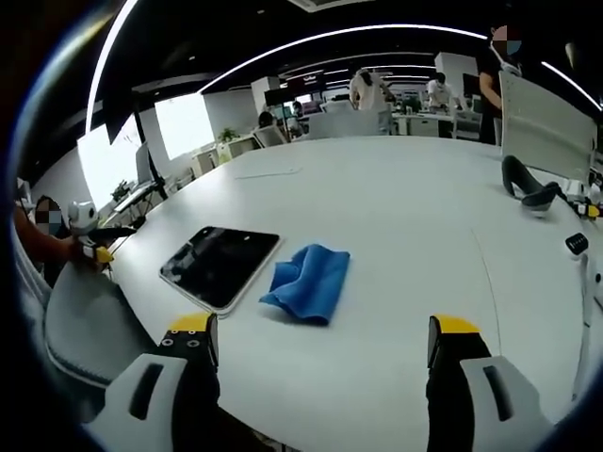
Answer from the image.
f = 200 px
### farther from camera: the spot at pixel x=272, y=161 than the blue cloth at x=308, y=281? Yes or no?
Yes

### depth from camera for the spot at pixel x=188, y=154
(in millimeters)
About 4267 mm from the camera.

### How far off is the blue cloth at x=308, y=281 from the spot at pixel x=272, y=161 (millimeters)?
Roughly 757 mm in a straight line.

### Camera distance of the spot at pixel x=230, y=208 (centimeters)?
It's 48.5 cm away.

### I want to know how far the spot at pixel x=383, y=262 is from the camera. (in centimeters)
Looks like 24.3 cm.

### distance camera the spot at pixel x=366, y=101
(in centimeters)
I'd say 189.7 cm.

